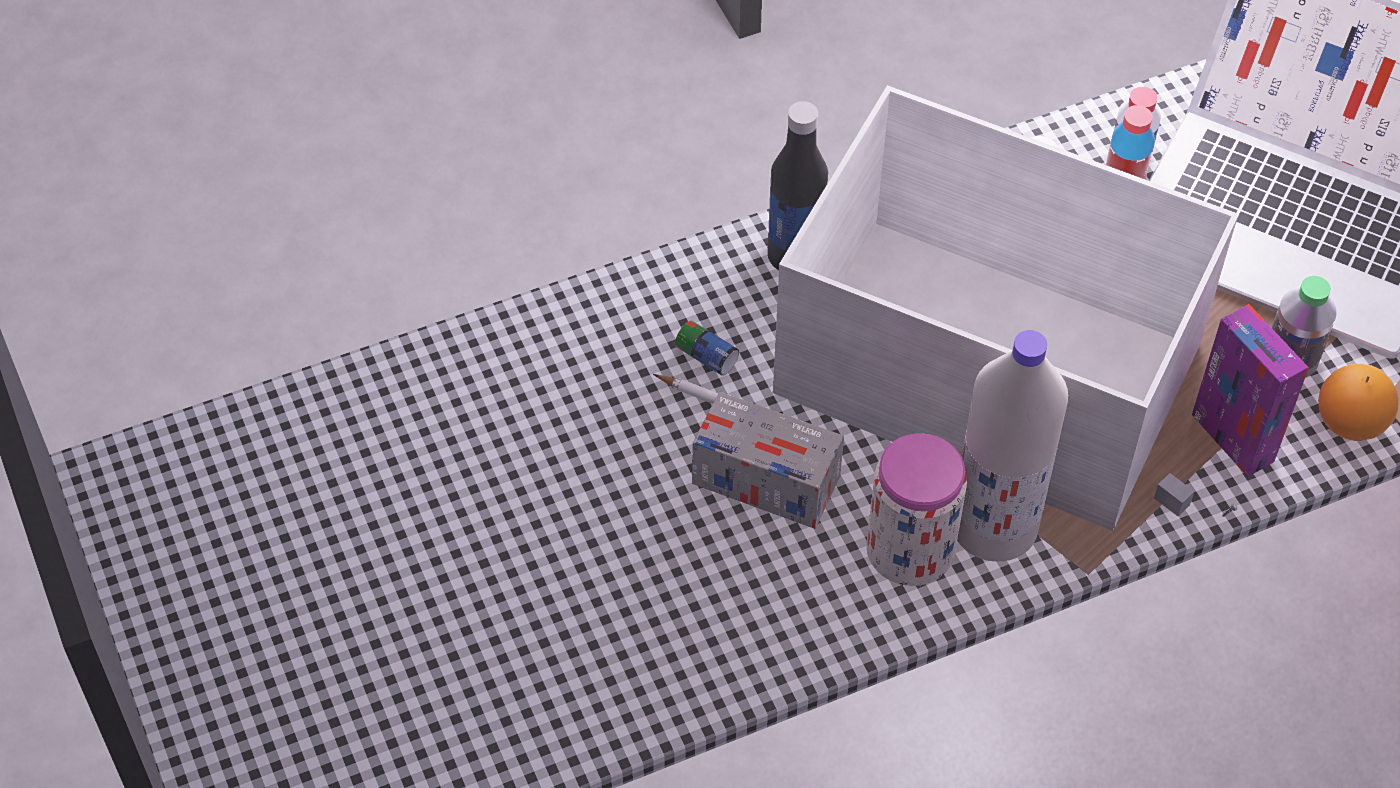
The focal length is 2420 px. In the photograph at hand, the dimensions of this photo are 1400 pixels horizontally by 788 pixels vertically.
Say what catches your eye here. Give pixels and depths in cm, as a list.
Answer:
- block (1174,494): 243.3 cm
- jar (916,509): 228.6 cm

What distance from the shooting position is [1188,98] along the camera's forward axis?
277.3cm

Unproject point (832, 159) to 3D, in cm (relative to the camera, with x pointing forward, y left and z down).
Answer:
(395.5, -21.7, -38.4)

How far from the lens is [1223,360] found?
2.414m

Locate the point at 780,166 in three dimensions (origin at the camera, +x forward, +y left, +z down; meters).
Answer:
(2.506, -0.083, -0.236)

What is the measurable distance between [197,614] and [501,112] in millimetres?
1776

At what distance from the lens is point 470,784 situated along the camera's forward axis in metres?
2.277

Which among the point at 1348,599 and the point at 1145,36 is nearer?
the point at 1348,599

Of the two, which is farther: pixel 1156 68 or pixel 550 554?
pixel 1156 68

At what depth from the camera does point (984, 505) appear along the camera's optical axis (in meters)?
2.343

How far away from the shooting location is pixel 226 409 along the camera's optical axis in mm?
2520

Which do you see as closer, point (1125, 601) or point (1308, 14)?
point (1308, 14)

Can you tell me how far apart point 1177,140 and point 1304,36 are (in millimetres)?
178

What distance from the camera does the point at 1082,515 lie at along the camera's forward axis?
244.2 centimetres

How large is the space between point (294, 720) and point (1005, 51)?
7.176 feet

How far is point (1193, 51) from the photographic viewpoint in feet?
13.438

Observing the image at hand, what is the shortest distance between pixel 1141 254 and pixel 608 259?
1.469m

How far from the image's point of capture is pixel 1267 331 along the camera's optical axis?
7.787ft
